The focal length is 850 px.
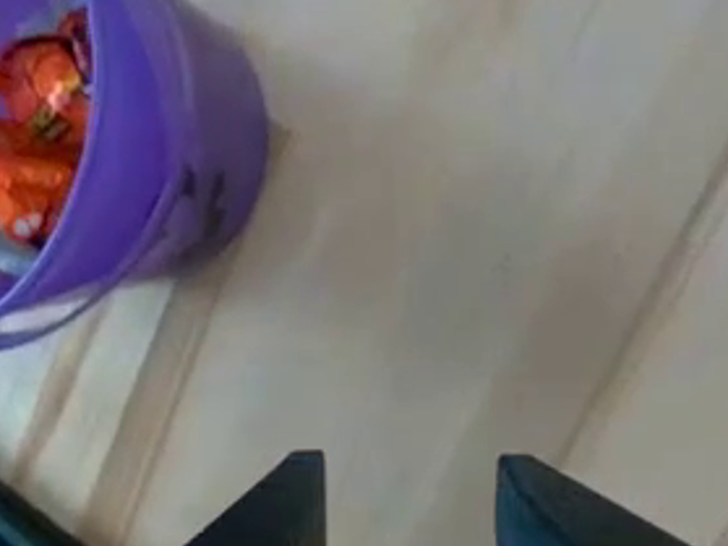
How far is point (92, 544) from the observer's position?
36.1 centimetres

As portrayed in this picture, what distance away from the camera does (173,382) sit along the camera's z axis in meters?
0.34

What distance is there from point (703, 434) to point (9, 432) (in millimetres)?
295

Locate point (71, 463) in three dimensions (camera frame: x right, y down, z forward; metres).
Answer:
(-0.130, 0.085, 0.366)

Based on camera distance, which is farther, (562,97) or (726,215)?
(562,97)

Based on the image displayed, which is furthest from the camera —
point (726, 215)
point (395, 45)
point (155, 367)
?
point (155, 367)

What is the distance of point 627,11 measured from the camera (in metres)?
0.28

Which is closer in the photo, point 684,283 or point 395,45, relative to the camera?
point 684,283

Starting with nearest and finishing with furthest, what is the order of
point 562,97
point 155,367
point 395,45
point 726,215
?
point 726,215
point 562,97
point 395,45
point 155,367

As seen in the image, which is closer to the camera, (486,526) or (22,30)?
(486,526)

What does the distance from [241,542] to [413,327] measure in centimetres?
22.9

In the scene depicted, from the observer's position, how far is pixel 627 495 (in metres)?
0.28

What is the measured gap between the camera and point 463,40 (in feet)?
0.98

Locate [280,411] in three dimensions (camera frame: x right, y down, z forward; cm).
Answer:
(-3.3, 5.4, 32.5)

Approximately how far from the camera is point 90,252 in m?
0.24

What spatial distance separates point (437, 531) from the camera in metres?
0.30

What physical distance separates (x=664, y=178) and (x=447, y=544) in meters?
0.14

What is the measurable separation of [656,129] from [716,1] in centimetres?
4.1

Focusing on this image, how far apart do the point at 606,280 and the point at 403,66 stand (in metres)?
0.10

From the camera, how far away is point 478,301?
0.29 m

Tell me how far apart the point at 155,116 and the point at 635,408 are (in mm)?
175

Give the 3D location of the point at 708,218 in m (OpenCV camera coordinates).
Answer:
(0.106, -0.016, 0.267)

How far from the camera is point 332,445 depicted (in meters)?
0.32
